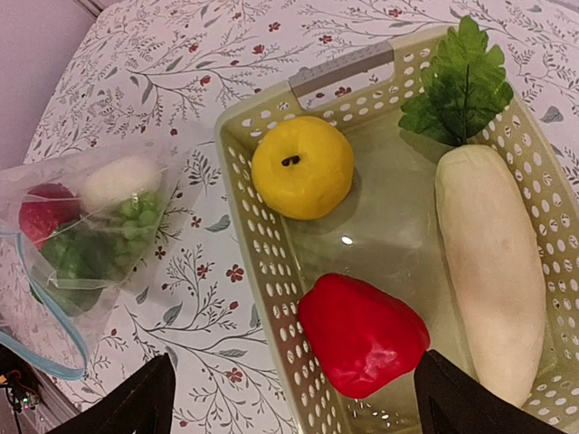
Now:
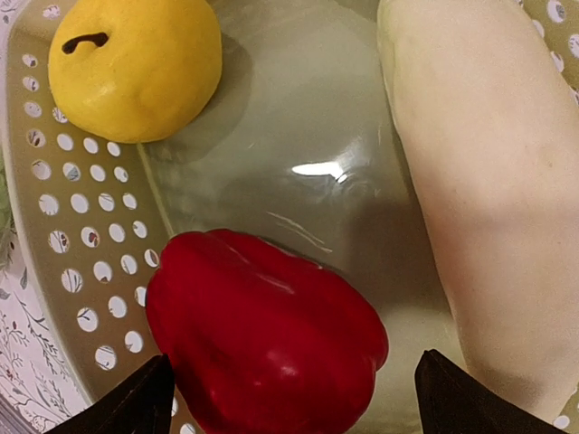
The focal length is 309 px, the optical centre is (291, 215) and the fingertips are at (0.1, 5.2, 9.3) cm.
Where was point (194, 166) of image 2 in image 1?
[322, 238]
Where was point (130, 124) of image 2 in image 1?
[309, 211]
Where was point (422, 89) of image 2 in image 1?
[455, 214]
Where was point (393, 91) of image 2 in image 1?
[441, 212]
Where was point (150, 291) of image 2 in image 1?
[303, 304]
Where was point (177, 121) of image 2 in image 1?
[329, 212]
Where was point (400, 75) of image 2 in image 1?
[445, 206]
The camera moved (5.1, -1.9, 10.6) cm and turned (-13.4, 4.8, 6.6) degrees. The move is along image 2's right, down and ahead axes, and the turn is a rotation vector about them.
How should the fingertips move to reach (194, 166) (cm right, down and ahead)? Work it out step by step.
In image 1: (322, 238)
Lens distortion: small
Corrected for the turn = (322, 238) rotated by (13.4, -4.8, -6.6) degrees = (294, 163)
Shift in x = 294 - 194 = 100 px
Pixels from centre = 294 - 291 = 3 px
Depth = (focal length * move right - pixels from centre * move ahead) / shift = (309 * 5.1 - 3 * 10.6) / 100 = (1575.9 - 31.8) / 100 = 1544.1 / 100 = 15.4 cm
Right of the camera = (x - centre x) * depth / focal length = (194 - 291) * 15.4 / 309 = -4.8 cm
Down from the camera = (y - centre y) * depth / focal length = (166 - 215) * 15.4 / 309 = -2.4 cm
Offset = (right, down, depth) - fingertips = (-4.8, -2.4, 15.4) - (0.1, 5.2, 9.3) = (-4.9, -7.6, 6.1) cm
Between the fingers? no
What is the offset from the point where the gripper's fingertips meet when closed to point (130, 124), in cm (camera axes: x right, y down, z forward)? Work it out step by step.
In image 1: (309, 211)
Lens distortion: too large to triangulate
Estimated depth ~ 9.9 cm
Right of the camera ~ -5.9 cm
Down from the camera ~ -3.3 cm
Offset = (right, down, depth) - fingertips = (-5.9, -3.3, 9.9) - (0.1, 5.2, 9.3) = (-6.0, -8.5, 0.6) cm
Between the fingers? no
